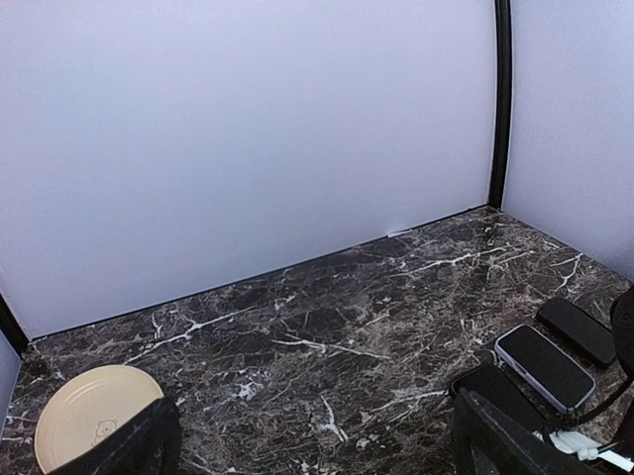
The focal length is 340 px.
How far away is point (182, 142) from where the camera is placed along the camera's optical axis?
19.94 inches

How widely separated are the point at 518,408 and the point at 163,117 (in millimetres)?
632

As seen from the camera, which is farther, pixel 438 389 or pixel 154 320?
pixel 154 320

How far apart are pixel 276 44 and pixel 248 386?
52.0 centimetres

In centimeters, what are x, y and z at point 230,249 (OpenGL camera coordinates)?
(-14.5, -2.0, -61.6)

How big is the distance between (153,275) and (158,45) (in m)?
0.395

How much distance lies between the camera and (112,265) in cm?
53.4

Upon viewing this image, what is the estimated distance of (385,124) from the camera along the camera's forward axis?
0.638 metres

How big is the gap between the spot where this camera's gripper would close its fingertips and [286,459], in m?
0.283

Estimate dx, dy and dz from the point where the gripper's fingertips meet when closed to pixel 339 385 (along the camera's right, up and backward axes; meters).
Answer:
(0.035, -0.127, -0.302)

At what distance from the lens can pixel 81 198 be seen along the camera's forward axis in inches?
18.51

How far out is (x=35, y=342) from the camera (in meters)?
0.478

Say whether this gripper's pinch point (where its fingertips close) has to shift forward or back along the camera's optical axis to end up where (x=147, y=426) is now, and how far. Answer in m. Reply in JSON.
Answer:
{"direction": "back", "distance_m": 0.019}

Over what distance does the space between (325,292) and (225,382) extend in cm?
22.9

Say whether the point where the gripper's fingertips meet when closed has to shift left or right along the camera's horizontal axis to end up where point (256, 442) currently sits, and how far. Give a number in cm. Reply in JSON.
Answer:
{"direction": "left", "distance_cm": 6.2}

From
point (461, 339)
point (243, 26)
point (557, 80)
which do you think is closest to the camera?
point (461, 339)

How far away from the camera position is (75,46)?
37.3 centimetres

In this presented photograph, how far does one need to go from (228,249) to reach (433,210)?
48.5 cm

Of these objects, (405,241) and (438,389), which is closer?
(438,389)

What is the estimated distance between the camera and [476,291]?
0.521 m

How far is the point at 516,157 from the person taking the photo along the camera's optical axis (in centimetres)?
76.4

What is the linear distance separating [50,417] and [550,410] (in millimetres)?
638

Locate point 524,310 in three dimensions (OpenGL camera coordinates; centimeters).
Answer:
(34.3, -11.3, -45.9)

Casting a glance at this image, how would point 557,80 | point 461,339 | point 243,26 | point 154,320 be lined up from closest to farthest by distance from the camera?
point 461,339, point 243,26, point 154,320, point 557,80

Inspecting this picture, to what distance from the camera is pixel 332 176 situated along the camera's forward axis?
0.639 meters

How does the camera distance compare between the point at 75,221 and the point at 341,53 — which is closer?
the point at 75,221

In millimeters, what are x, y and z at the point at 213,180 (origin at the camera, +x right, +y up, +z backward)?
(-161, 98, -553)
